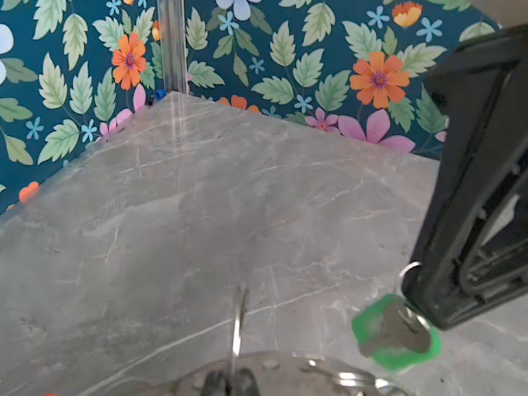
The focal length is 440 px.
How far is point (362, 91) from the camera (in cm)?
70.9
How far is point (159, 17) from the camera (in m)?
0.76
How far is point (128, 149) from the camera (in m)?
0.65
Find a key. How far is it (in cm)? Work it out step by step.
Location: (393, 339)
Opposite edges: (363, 309), (421, 363)
Span in the image = √((421 − 363)² + (363 − 309)²) = 79 px
Actual span ≈ 2.4 cm
Depth = focal length × actual span ÷ span in the image = 440 × 2.4 ÷ 79 = 13.4 cm
